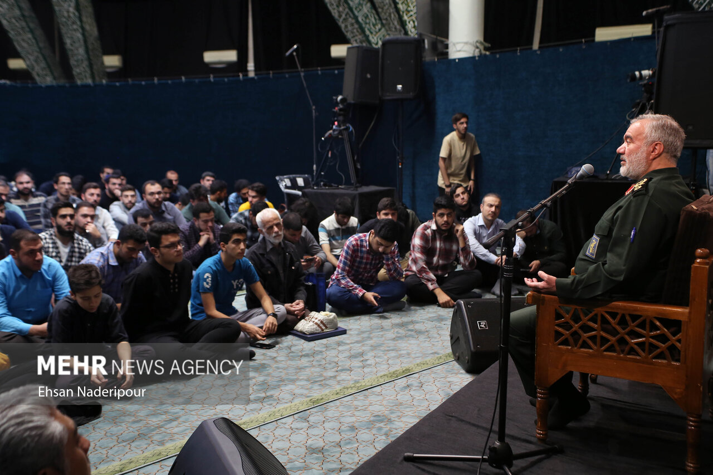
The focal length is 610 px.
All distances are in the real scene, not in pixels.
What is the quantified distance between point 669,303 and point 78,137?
8999 millimetres

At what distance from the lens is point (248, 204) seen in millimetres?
6676

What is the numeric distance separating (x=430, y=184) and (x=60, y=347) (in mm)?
5331

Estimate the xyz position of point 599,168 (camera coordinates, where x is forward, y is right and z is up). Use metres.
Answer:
(6.28, 2.50, 0.71)

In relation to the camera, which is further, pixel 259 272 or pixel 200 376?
pixel 259 272

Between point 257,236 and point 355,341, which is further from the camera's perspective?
point 257,236

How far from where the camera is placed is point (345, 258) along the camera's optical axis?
4828 mm

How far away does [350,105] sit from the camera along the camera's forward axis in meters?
8.00

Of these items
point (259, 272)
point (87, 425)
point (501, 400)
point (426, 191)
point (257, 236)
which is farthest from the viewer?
point (426, 191)

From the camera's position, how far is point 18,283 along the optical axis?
3449 mm

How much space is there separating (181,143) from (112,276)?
17.4 ft

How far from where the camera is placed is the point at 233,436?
1349mm

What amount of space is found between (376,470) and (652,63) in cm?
526

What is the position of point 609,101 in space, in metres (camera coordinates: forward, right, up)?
(6.18, 2.56, 1.38)

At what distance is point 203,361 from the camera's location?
3576 mm

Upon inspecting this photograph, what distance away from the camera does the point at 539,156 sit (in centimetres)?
671

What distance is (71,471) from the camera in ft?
3.45

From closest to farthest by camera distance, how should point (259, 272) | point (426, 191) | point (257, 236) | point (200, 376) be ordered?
point (200, 376) < point (259, 272) < point (257, 236) < point (426, 191)

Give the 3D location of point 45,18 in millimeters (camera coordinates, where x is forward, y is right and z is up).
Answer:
(11641, -5920, 4173)

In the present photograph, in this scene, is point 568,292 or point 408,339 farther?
point 408,339

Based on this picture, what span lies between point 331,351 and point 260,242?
100 centimetres

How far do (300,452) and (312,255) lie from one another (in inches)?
109

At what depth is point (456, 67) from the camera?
724 centimetres
